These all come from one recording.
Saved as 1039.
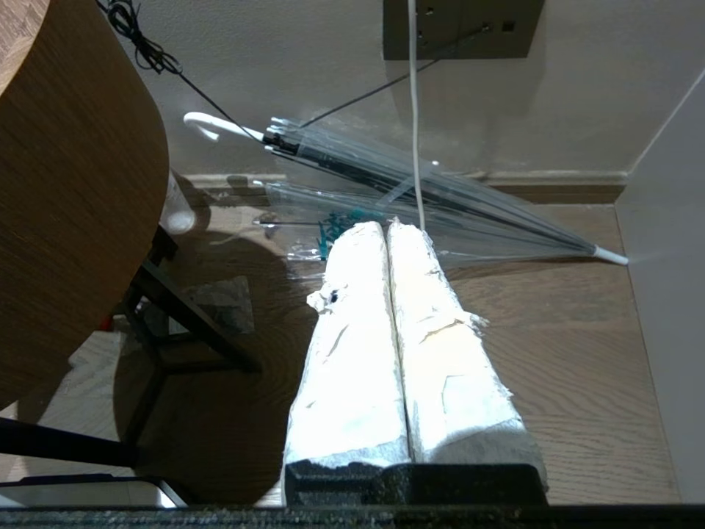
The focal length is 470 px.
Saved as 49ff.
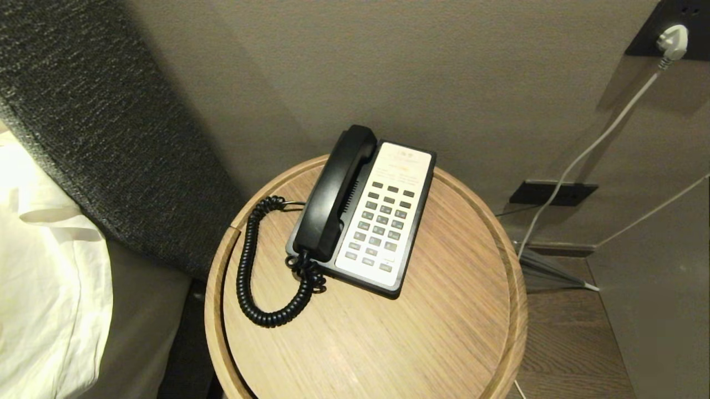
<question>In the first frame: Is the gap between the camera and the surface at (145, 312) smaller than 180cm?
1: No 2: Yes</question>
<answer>2</answer>
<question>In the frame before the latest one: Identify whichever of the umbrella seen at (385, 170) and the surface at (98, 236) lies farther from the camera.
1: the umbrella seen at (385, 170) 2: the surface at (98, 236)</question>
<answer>1</answer>
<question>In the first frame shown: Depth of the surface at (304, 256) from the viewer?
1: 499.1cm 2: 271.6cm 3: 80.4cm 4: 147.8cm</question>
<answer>3</answer>
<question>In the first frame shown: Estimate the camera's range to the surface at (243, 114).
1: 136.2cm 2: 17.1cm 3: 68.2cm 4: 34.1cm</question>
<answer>3</answer>
